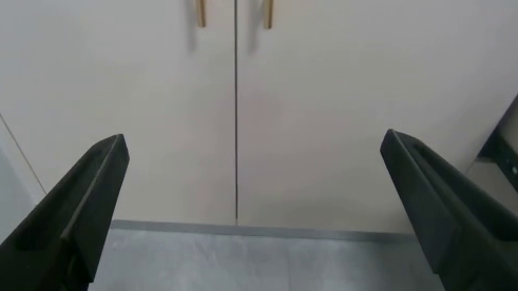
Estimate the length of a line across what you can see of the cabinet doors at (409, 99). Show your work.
True size: about 38.0 cm
Opposite edges: (238, 99), (513, 99)
Size in the image = 513 - 238 = 275 px
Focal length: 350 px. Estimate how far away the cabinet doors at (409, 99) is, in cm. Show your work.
Depth = focal length * true size / size in the image = 350 * 38.0 / 275 = 48.4 cm
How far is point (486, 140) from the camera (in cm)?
54.8
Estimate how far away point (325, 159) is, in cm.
56.1
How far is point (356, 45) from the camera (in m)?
0.425
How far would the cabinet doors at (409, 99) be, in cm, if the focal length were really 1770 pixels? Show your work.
Depth = focal length * true size / size in the image = 1770 * 38.0 / 275 = 244.6 cm
